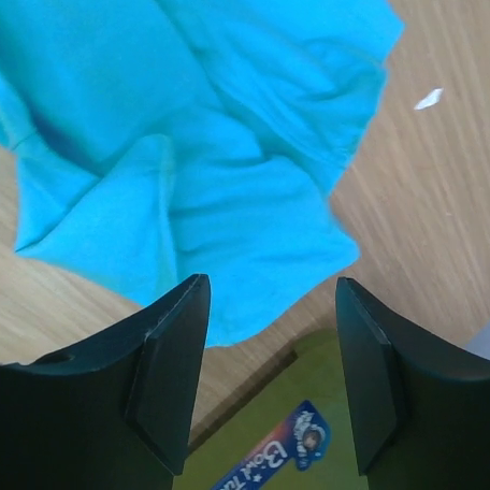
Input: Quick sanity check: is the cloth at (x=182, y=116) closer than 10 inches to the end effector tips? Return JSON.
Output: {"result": true}
